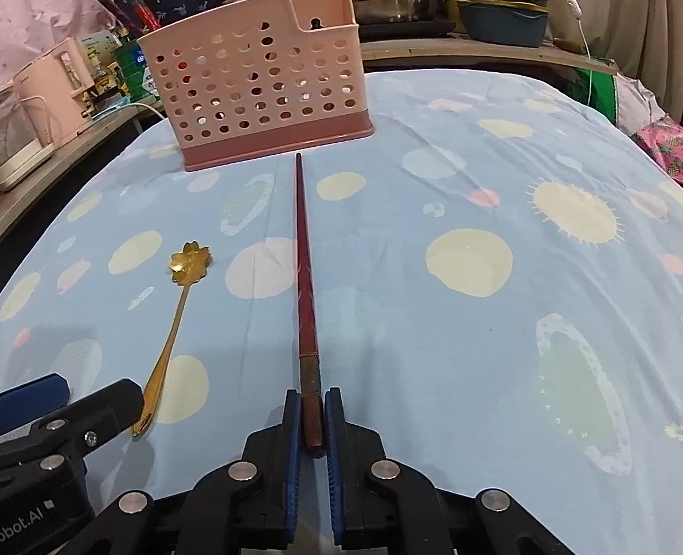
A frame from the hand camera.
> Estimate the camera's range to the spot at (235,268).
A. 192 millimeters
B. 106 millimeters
A. 192 millimeters
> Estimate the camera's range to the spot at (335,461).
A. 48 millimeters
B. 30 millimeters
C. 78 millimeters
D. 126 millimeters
C. 78 millimeters
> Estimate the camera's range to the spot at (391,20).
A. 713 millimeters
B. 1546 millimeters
A. 713 millimeters
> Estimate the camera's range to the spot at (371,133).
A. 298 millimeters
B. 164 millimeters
A. 298 millimeters
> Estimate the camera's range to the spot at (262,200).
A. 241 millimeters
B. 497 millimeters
A. 241 millimeters
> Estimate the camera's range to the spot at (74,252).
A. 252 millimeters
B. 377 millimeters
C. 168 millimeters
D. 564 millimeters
A. 252 millimeters
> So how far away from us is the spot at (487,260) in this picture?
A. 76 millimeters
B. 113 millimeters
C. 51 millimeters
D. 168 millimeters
D. 168 millimeters
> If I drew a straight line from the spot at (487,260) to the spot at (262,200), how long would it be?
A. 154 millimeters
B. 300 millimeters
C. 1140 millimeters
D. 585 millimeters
A. 154 millimeters
